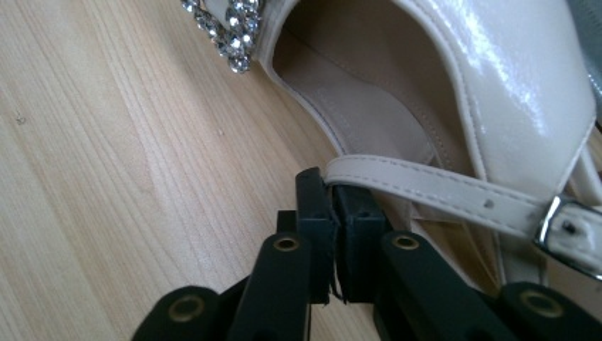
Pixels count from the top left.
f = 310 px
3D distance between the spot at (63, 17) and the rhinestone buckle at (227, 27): 9.5 centimeters
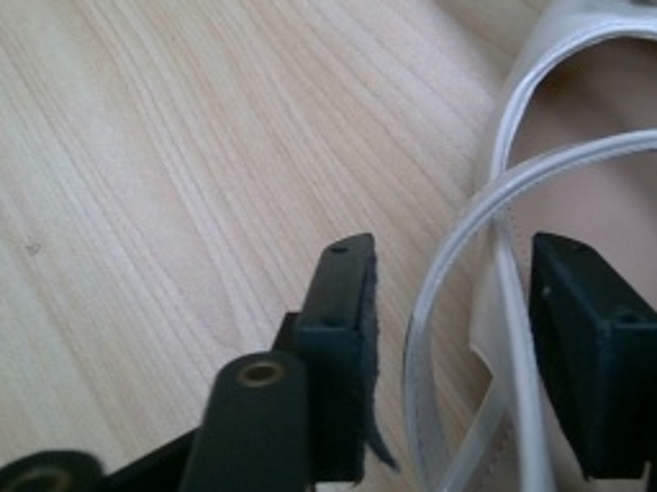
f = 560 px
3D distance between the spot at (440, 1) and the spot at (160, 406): 13.8 centimeters
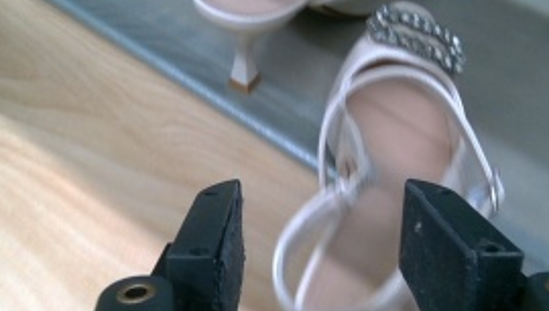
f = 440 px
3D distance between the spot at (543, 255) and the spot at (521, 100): 10.5 centimeters
